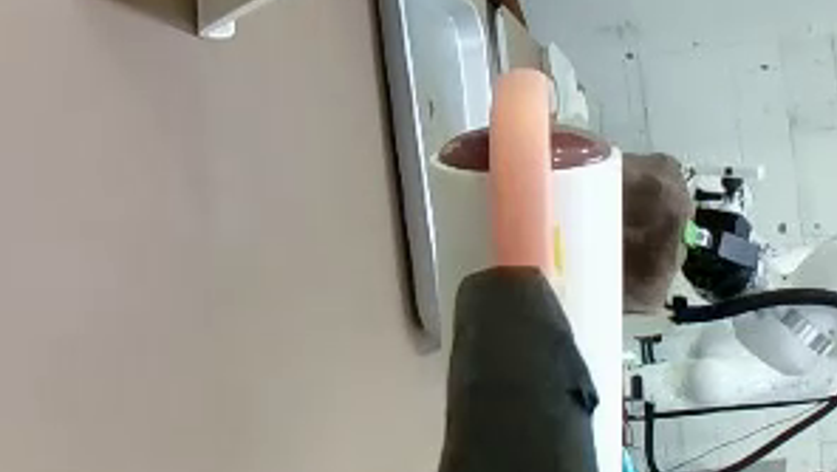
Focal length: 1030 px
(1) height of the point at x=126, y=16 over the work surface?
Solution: Its height is 0.0 cm.
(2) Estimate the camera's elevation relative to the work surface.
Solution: It's 27.9 cm up.
